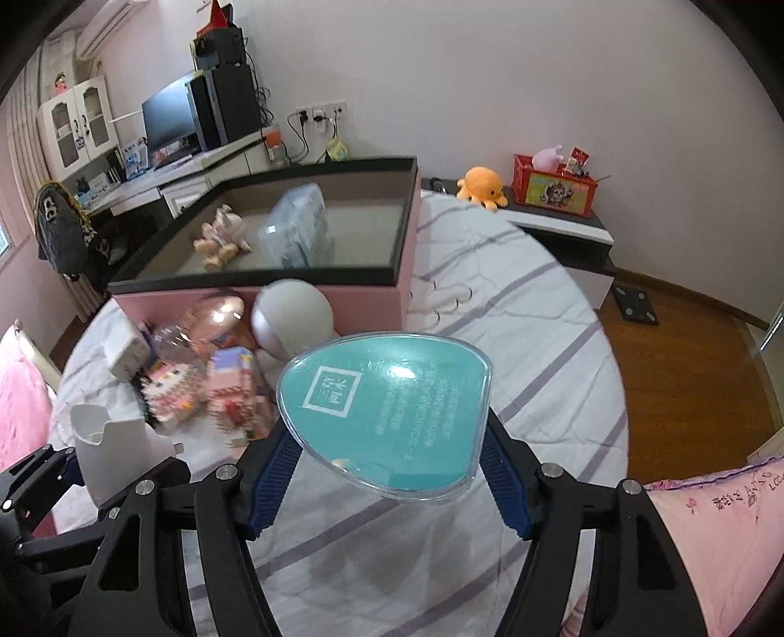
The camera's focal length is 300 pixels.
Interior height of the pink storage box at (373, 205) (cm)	5.1 centimetres
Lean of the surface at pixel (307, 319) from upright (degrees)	41°
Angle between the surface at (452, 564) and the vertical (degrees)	90°
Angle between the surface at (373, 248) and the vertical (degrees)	89°
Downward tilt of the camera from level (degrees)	45°
